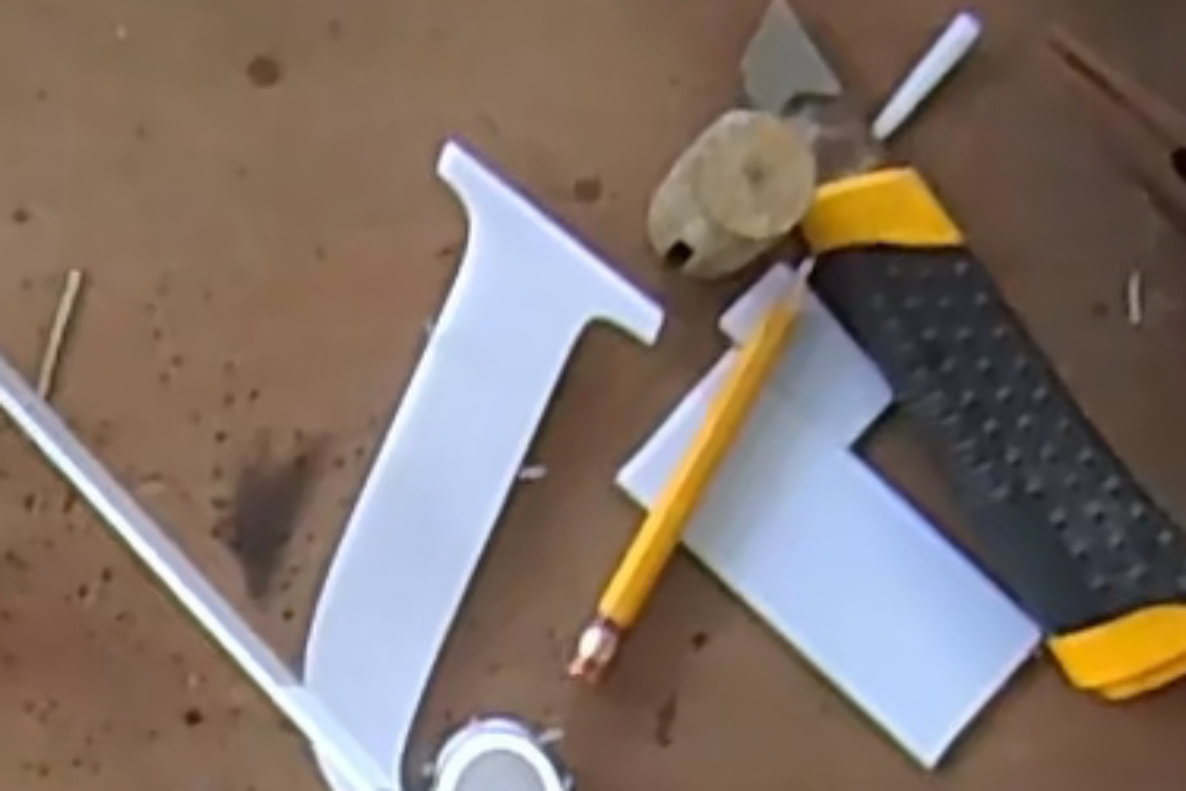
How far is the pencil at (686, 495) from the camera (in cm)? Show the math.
Edge pixels: (809, 260), (579, 682)
Physical span across the view ≈ 10.3 cm
Span in the image = √((809 - 579)² + (682 - 260)²) = 481 px
Focal length ≈ 1980 px
Distance = focal length · physical span / span in the image = 1980 · 10.3 / 481 = 42.4 cm
